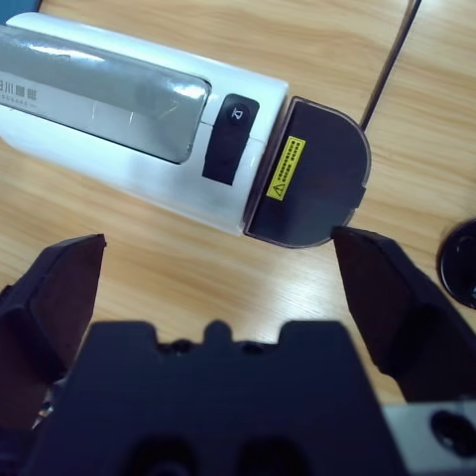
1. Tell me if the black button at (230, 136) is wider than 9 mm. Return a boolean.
True
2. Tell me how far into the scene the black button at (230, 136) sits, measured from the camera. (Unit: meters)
0.164 m.
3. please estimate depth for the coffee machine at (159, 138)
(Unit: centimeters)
17.4 cm.
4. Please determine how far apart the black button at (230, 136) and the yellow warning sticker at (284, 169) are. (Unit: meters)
0.066 m.
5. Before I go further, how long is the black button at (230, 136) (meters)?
0.047 m.
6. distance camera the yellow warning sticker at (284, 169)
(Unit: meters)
0.215 m.
